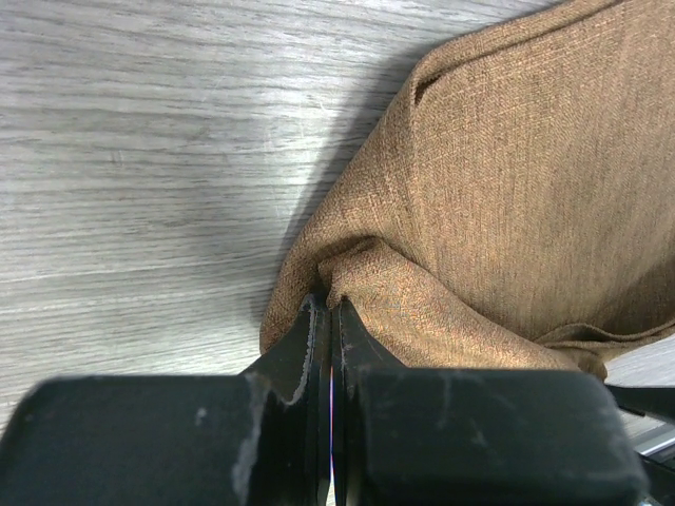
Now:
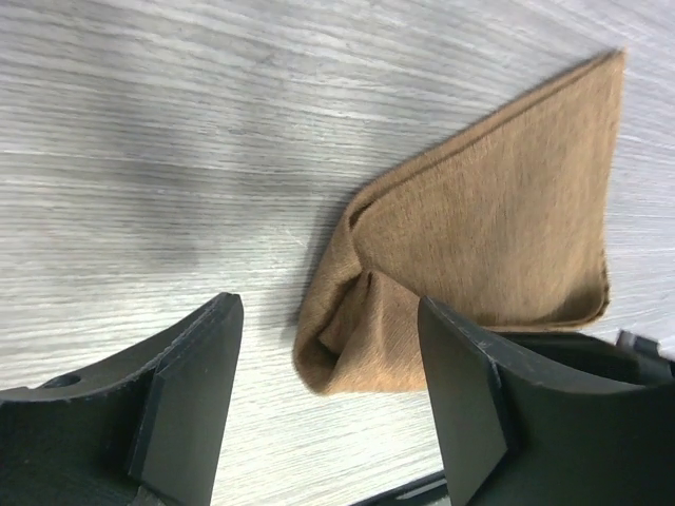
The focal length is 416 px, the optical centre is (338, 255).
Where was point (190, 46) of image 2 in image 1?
[93, 137]
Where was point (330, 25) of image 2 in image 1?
[282, 77]
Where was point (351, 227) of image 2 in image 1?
moved
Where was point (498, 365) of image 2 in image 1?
on the gripper
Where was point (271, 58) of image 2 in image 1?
[206, 131]
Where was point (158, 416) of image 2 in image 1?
on the gripper
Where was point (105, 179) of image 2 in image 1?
[20, 302]
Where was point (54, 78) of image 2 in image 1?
out of view
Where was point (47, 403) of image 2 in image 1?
on the gripper
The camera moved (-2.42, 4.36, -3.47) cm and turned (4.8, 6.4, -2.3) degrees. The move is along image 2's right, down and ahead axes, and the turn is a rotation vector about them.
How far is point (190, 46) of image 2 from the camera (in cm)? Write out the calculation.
Same point in image 1: (93, 137)
Lens distortion: small
With the camera's turn undone = (93, 137) rotated by (-4.8, -6.4, 2.3) degrees = (37, 155)
Shift in x = 37 - 190 = -153 px
Pixels from centre = 37 - 338 = -301 px
Depth = (focal length * move right - pixels from centre * move ahead) / shift = (416 * (-2.42) - (-301) * (-3.47)) / (-153) = (-1006.72 - 1044.47) / (-153) = -2051.19 / (-153) = 13.4 cm
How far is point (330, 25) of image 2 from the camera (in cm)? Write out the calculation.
Same point in image 1: (282, 77)
Lens distortion: small
With the camera's turn undone = (282, 77) rotated by (-4.8, -6.4, 2.3) degrees = (243, 111)
Shift in x = 243 - 330 = -87 px
Pixels from centre = 243 - 338 = -95 px
Depth = (focal length * move right - pixels from centre * move ahead) / shift = (416 * (-2.42) - (-95) * (-3.47)) / (-87) = (-1006.72 - 329.65) / (-87) = -1336.37 / (-87) = 15.4 cm
